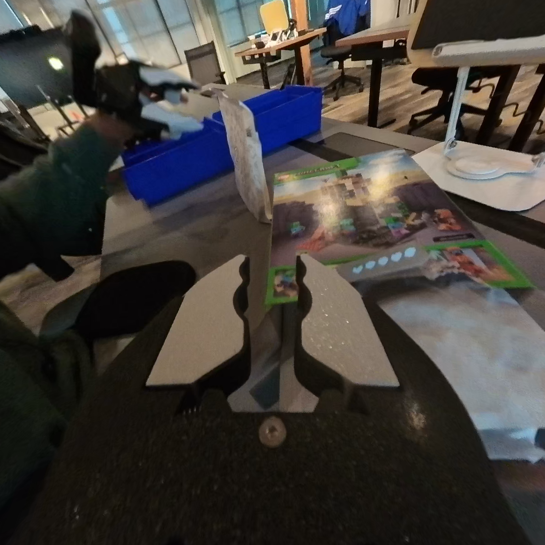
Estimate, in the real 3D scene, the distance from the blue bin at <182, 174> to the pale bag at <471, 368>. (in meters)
0.659 m
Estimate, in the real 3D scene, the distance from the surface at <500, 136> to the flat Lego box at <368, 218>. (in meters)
2.417 m
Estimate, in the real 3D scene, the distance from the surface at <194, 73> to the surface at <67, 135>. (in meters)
3.742 m
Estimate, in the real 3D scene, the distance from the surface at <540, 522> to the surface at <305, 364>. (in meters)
0.222 m
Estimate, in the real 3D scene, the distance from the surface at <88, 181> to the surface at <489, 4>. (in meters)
0.644 m
